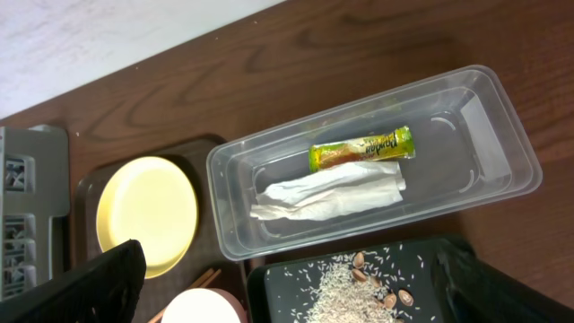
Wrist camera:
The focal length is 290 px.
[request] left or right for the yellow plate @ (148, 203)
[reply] Left.
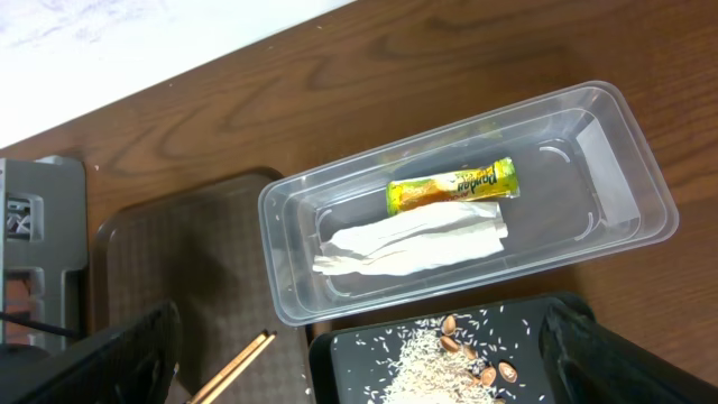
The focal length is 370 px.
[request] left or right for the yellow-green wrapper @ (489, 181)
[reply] Right.
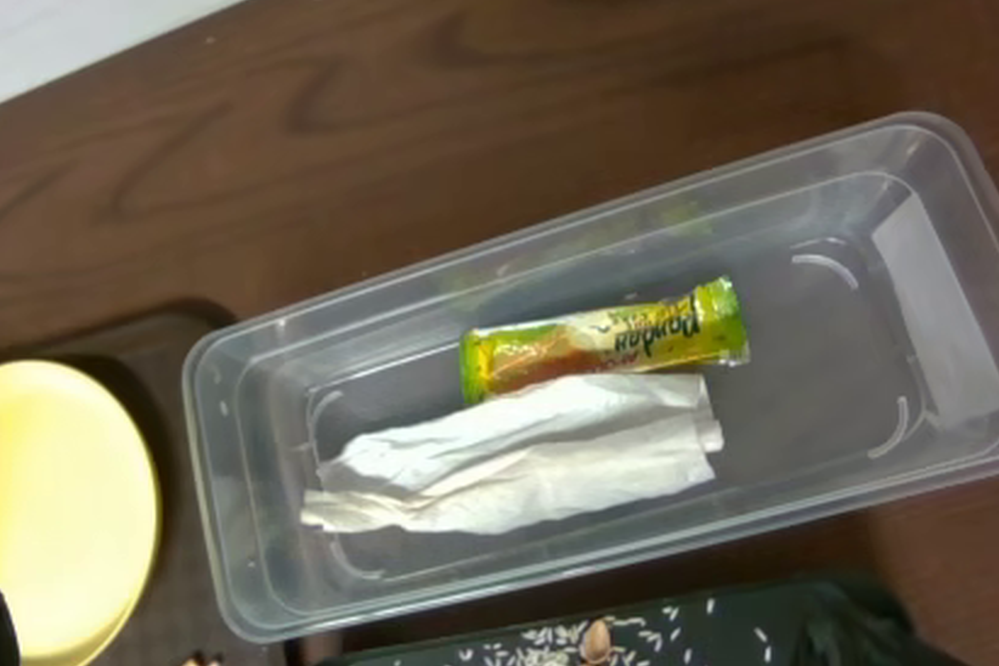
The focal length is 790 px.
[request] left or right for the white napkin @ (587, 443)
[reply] Right.
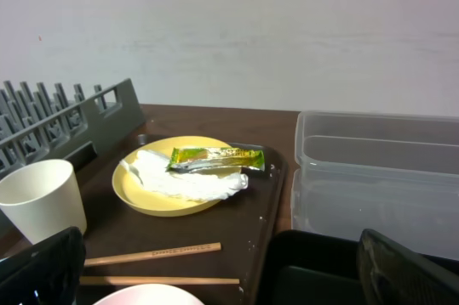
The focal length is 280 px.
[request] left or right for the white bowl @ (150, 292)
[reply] Left.
